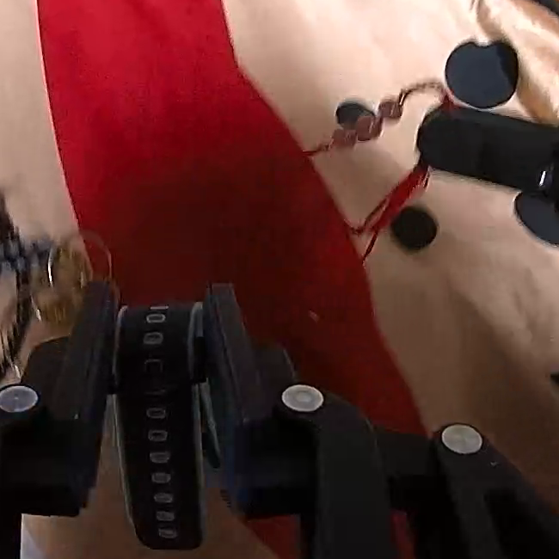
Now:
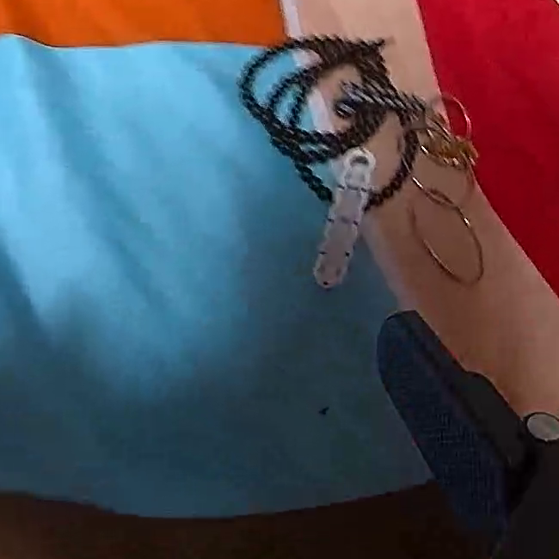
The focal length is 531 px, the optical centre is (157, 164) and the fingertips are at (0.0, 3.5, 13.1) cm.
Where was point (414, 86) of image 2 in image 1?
[47, 221]
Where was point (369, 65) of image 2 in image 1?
out of view
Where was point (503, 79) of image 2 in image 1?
[168, 178]
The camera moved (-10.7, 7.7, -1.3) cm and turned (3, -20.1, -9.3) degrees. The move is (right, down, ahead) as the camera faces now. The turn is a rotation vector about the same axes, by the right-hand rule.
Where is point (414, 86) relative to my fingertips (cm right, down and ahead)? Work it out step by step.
Same point in image 1: (47, 221)
Lens distortion: too large to triangulate
Estimated depth ~ 25.3 cm
Right of the camera ~ 13.5 cm
Down from the camera ~ -4.1 cm
Offset = (right, down, depth) - fingertips = (13.5, -4.1, 25.3) - (0.0, 3.5, 13.1) = (13.5, -7.6, 12.2) cm
If I closed now, would that point be between the fingertips? no
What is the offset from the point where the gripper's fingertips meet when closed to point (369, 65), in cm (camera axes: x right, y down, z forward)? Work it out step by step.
Same point in image 1: out of view, so can't triangulate
Estimated depth ~ 25.1 cm
Right of the camera ~ 10.8 cm
Down from the camera ~ -5.0 cm
Offset = (right, down, depth) - fingertips = (10.8, -5.0, 25.1) - (0.0, 3.5, 13.1) = (10.8, -8.5, 12.0) cm
If I closed now, would that point be between the fingertips? no
